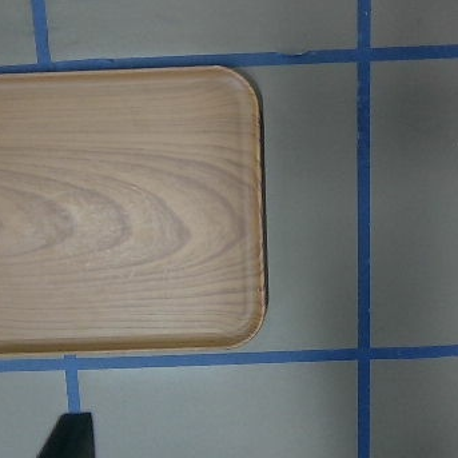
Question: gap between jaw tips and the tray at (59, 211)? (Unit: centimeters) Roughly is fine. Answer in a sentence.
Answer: The gap between the jaw tips and the tray is about 36 cm.

